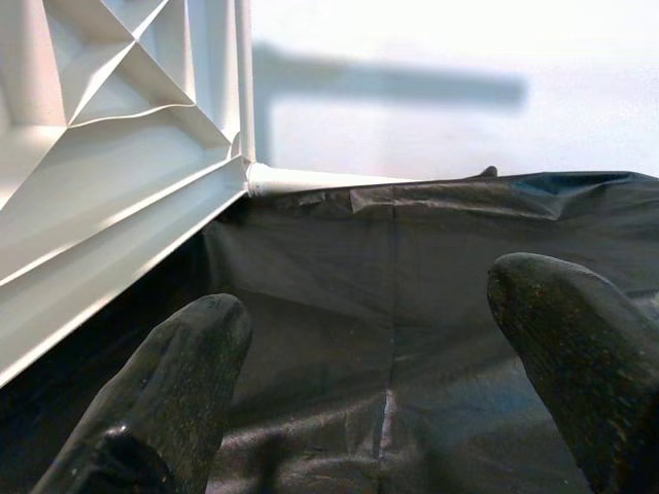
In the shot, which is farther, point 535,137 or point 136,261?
point 535,137

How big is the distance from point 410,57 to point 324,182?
10.24 inches

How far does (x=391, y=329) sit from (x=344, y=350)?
0.04 metres

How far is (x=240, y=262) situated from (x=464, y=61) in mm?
476

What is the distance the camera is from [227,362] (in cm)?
8.3

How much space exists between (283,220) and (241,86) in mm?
167

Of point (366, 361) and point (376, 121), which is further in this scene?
point (376, 121)

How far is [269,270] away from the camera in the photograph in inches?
13.76

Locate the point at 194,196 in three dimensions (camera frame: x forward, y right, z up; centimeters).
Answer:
(42.8, -14.0, 4.8)

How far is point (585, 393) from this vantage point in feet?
0.22

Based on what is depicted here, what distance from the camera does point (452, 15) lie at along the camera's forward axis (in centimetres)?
59.9

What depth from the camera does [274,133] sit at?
2.324 feet

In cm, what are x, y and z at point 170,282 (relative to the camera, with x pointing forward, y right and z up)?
(31.3, -12.0, -2.9)

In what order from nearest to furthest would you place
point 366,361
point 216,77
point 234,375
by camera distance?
point 234,375 → point 366,361 → point 216,77

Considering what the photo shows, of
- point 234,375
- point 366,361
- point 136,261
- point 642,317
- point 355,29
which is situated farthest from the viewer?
point 355,29

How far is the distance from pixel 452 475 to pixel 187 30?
37.2 cm

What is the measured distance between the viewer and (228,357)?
84mm

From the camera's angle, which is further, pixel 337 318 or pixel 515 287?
pixel 337 318

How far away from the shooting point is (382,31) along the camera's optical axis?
24.48 inches

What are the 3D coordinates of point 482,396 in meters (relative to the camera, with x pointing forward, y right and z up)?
(0.214, 0.077, -0.078)

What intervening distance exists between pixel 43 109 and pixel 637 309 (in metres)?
0.27

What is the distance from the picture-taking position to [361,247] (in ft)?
1.33

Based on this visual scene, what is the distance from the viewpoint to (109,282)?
28.9 centimetres
